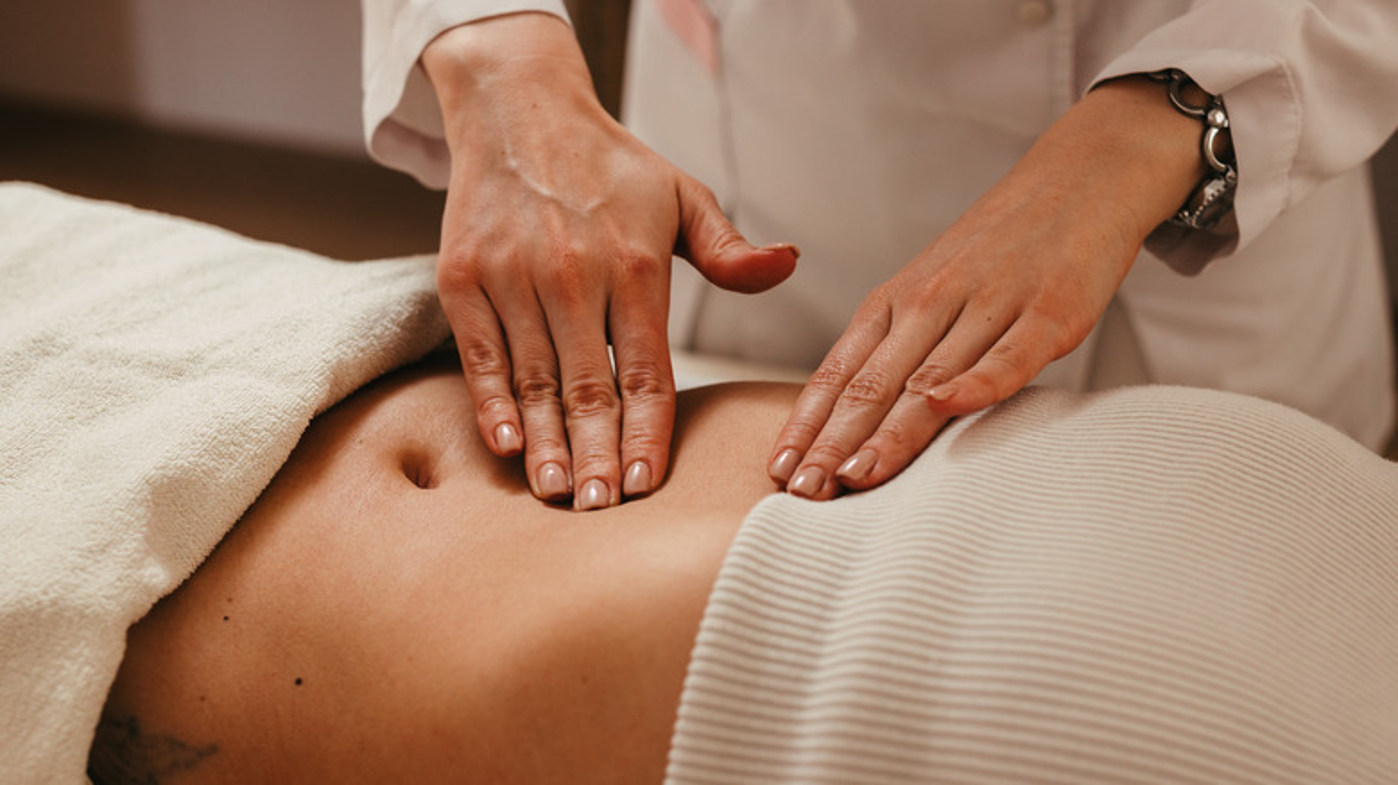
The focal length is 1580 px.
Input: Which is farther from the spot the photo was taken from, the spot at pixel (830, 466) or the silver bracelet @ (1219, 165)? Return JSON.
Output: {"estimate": "silver bracelet @ (1219, 165)"}
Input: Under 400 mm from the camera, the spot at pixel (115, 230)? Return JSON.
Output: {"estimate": false}
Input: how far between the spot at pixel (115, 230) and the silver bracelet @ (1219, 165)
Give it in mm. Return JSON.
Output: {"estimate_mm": 409}
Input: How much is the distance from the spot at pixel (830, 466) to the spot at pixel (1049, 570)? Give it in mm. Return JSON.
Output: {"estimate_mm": 88}
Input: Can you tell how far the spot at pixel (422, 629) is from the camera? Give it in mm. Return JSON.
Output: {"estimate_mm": 443}
